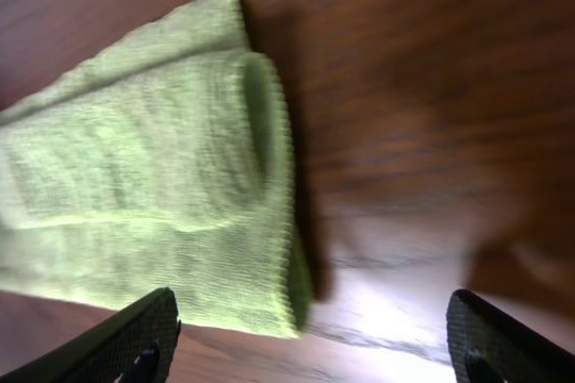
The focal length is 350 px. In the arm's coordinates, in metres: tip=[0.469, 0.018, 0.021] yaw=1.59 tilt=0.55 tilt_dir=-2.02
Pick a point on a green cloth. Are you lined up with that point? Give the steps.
Green cloth: pixel (133, 164)
Going straight down, the gripper lands at: (351, 274)
Gap right in the picture ≈ -0.095 m
Gap up in the picture ≈ 0.035 m
Picture right, in the arm's axes = (cos(yaw), sin(yaw)) = (cos(1.59), sin(1.59)) = (-0.019, 1.000)
Picture up, in the arm's axes = (-sin(yaw), cos(yaw)) = (-1.000, -0.019)
Move = gap right · picture right + gap up · picture up = -0.095 · (-0.019, 1.000) + 0.035 · (-1.000, -0.019) = (-0.033, -0.096) m
Target = tip + move = (0.469, 0.018) + (-0.033, -0.096) = (0.436, -0.078) m
Distance to move = √((-0.033)² + (-0.096)²) = 0.102 m
Lined up (within 0.02 m)? 0.102 ≥ 0.02, so no
